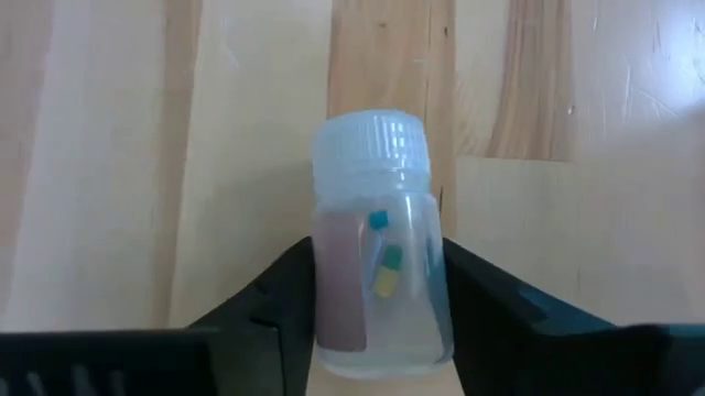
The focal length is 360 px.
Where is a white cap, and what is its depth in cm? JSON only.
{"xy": [370, 141], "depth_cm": 8.7}
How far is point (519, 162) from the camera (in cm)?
11.0
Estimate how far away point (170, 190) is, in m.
0.099
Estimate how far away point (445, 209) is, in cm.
10.6
